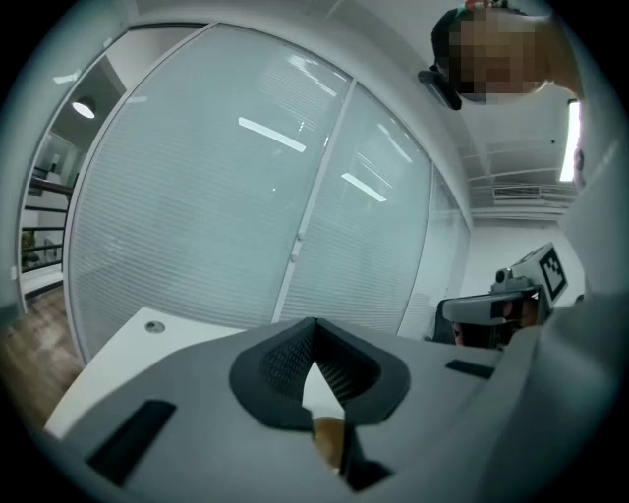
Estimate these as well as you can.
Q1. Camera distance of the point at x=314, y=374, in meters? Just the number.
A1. 0.385

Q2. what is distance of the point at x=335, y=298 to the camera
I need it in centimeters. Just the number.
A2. 78.8

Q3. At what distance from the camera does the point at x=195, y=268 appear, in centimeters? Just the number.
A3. 48.4

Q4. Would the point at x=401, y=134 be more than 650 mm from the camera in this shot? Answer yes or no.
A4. Yes

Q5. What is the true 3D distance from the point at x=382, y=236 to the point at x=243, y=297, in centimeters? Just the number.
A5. 86.8

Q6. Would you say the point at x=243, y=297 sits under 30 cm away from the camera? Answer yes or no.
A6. No

